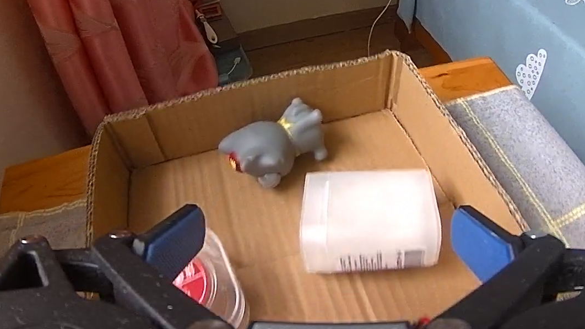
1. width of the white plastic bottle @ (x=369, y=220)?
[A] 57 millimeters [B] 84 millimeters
[B]
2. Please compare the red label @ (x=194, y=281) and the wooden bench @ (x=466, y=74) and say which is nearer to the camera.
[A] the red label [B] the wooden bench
[A]
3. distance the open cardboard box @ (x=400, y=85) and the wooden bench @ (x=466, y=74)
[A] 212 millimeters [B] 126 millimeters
[B]
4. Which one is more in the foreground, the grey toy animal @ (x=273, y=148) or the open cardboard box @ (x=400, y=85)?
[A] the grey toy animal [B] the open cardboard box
[A]
